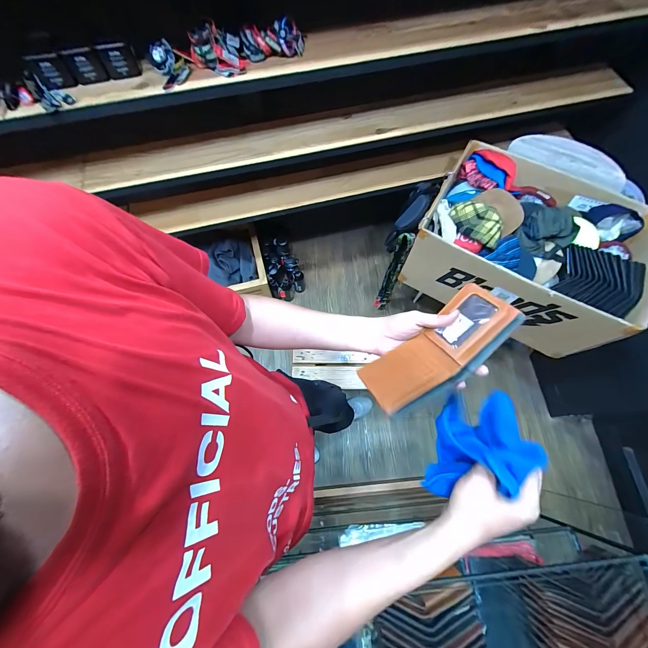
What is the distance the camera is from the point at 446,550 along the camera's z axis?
0.994 feet

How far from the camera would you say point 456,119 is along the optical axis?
3.296ft

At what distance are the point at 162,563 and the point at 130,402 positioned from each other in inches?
4.24

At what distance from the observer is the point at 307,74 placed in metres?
0.730

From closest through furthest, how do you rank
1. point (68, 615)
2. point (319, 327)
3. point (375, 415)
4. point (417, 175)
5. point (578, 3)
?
point (68, 615)
point (319, 327)
point (578, 3)
point (417, 175)
point (375, 415)

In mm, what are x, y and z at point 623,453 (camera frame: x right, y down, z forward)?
(1323, 572, 1248)

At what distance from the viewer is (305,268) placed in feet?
5.706

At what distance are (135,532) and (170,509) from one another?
0.083 ft

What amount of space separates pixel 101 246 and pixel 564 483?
1852 mm

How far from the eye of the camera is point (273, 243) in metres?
1.620

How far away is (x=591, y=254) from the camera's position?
894 millimetres

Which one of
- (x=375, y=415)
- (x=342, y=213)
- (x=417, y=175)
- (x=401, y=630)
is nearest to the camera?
(x=401, y=630)

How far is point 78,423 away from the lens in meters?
0.157

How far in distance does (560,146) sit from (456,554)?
52.20 inches

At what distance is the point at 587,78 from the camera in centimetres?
102.6

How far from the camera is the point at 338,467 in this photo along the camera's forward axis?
54.43 inches

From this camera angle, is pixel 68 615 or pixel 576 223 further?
pixel 576 223

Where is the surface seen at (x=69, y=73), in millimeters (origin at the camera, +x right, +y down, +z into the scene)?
(-586, -578, 652)

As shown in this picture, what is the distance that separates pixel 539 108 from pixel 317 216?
1102mm

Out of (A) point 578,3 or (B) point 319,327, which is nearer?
(B) point 319,327

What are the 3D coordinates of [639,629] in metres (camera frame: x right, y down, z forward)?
(0.619, 0.600, 0.555)

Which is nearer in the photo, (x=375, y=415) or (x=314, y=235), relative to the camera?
(x=375, y=415)

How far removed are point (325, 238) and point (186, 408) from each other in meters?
1.727
